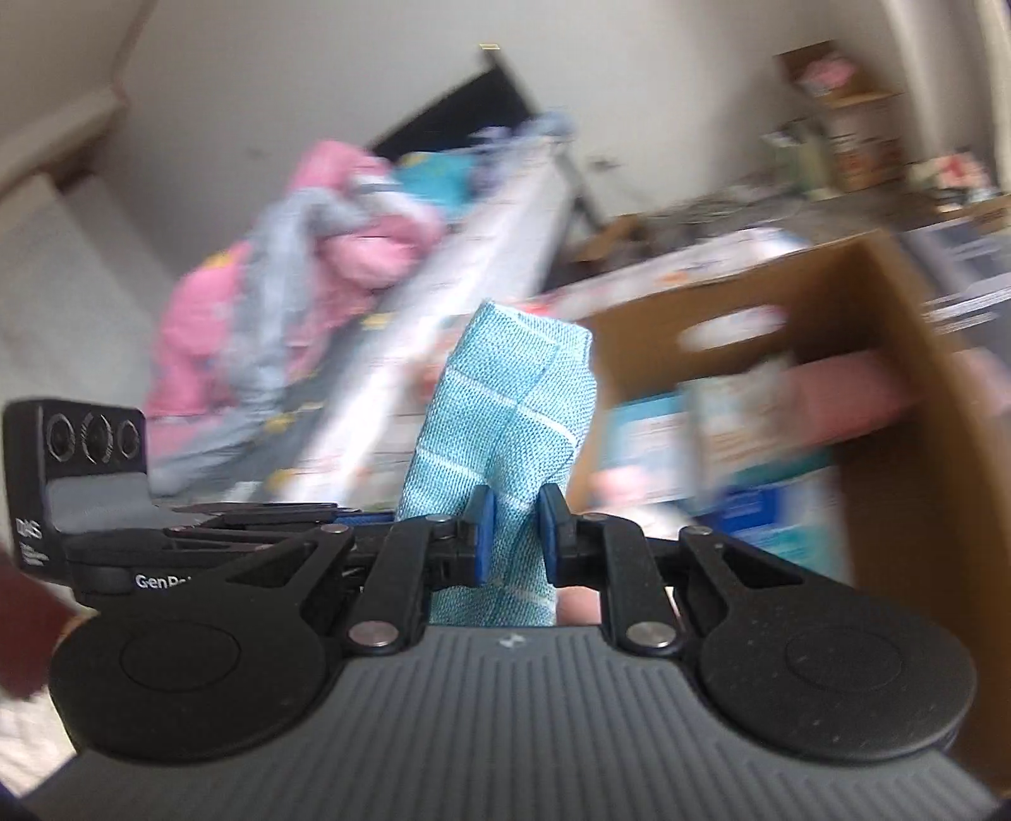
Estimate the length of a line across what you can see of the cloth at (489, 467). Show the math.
Real span ≈ 4.9 cm
Opposite edges: (414, 454), (566, 482)
Span in the image = √((566 - 414)² + (482 - 454)²) = 155 px
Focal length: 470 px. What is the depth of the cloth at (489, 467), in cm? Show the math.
Depth = focal length · real span / span in the image = 470 · 4.9 / 155 = 14.9 cm
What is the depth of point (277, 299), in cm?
102.5
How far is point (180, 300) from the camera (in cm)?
116.2
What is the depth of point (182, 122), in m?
2.157
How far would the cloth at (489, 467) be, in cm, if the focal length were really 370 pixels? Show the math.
Depth = focal length · real span / span in the image = 370 · 4.9 / 155 = 11.7 cm
